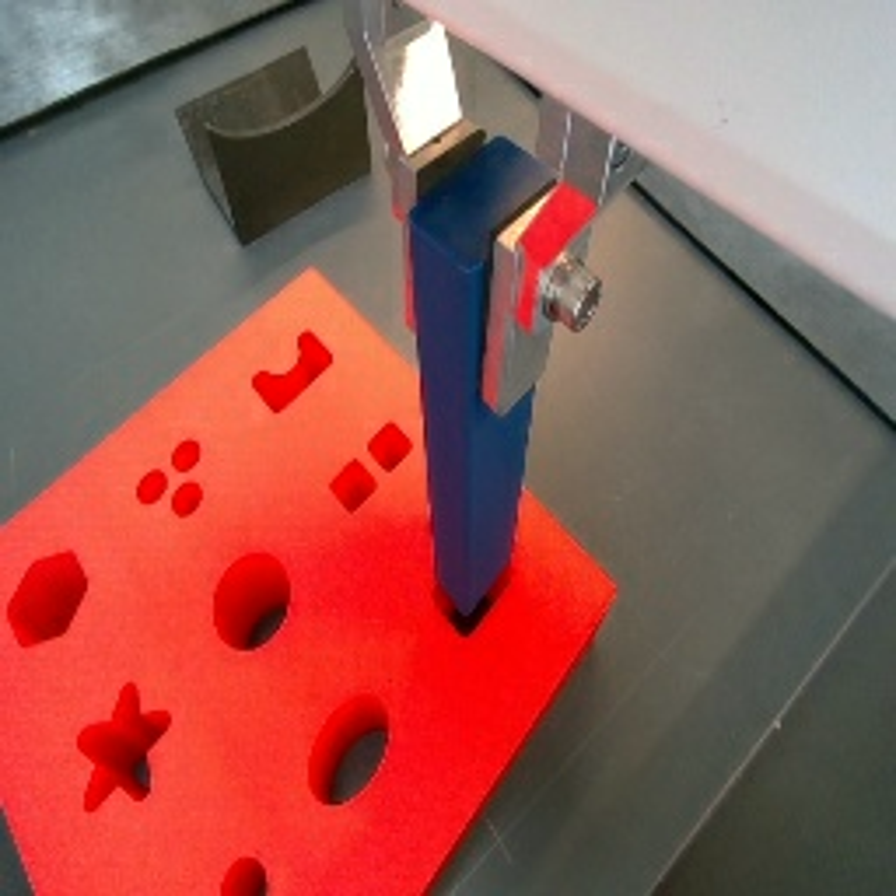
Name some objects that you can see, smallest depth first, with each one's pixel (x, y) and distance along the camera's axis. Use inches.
1. red shape sorter board: [232, 663], 9.4 in
2. gray metal curved block: [267, 145], 15.4 in

